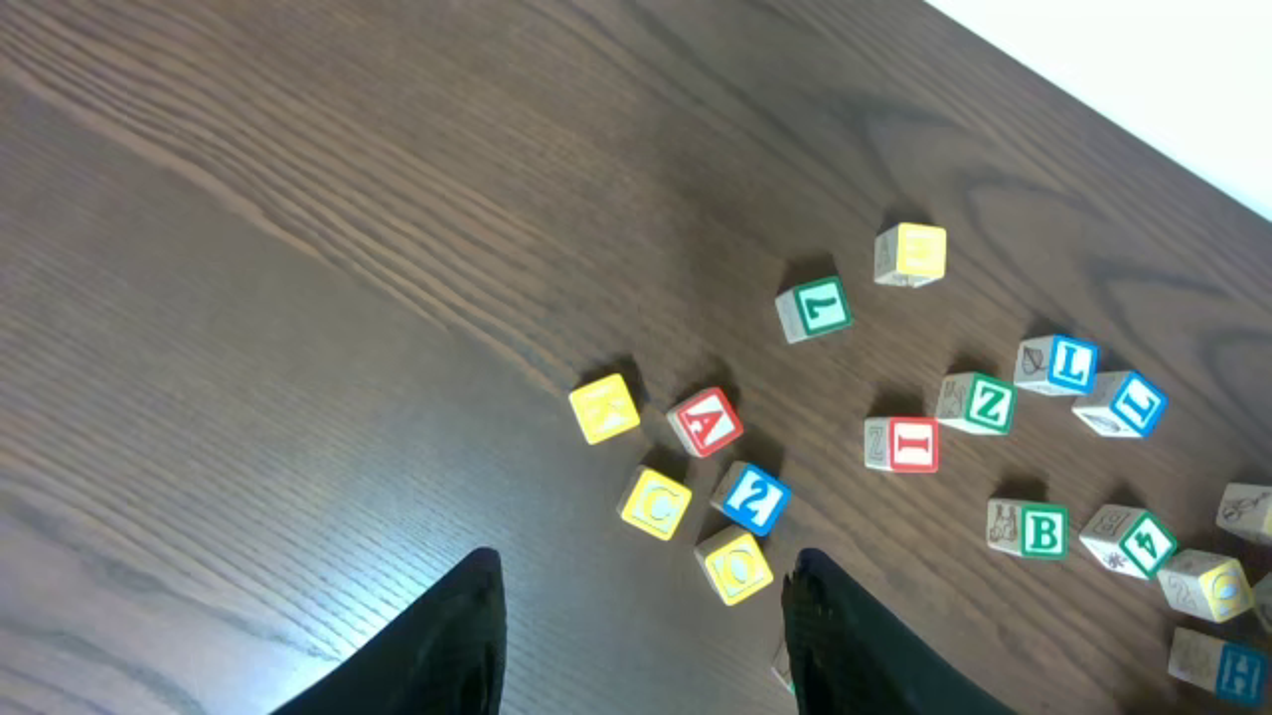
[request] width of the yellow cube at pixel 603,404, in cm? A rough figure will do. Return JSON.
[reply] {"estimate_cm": 3}
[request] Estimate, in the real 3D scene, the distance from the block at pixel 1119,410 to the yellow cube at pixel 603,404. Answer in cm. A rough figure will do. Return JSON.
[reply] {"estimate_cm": 31}
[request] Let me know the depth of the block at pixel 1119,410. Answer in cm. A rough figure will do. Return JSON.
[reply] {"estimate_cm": 39}
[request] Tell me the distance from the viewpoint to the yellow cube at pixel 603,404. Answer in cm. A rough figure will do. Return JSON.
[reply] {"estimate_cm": 35}
